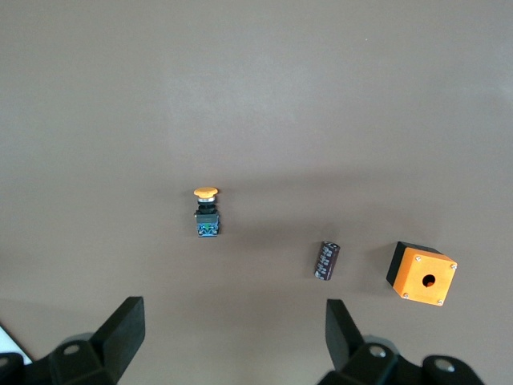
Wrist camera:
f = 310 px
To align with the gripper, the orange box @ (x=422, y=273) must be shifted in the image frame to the left.
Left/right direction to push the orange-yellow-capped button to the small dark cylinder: right.
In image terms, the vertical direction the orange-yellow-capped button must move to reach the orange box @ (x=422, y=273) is down.
